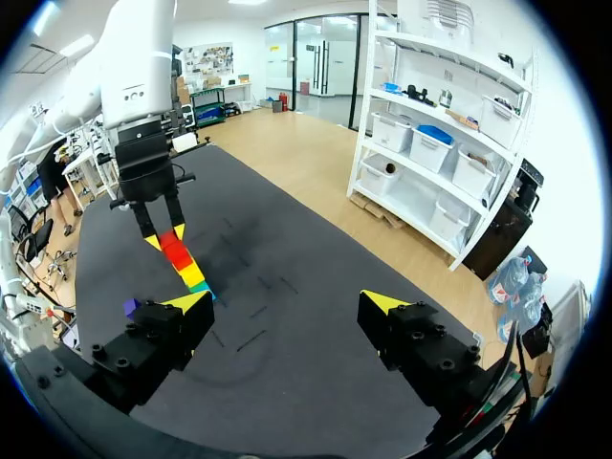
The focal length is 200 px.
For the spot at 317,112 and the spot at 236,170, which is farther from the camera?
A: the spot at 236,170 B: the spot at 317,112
B
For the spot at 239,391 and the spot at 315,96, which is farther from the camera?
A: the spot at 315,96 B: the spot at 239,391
A
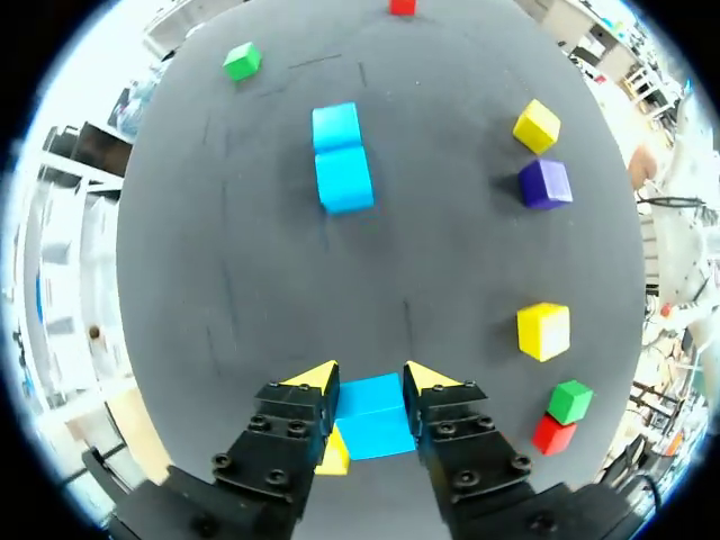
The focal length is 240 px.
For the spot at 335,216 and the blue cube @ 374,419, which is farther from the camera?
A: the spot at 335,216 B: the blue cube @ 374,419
A
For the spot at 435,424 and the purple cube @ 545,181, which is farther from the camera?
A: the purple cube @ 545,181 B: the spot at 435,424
A
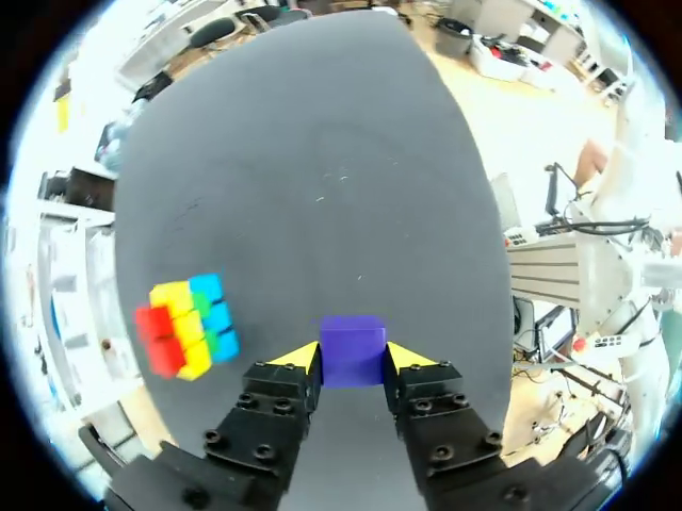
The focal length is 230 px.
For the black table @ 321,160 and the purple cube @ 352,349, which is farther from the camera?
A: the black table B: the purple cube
A
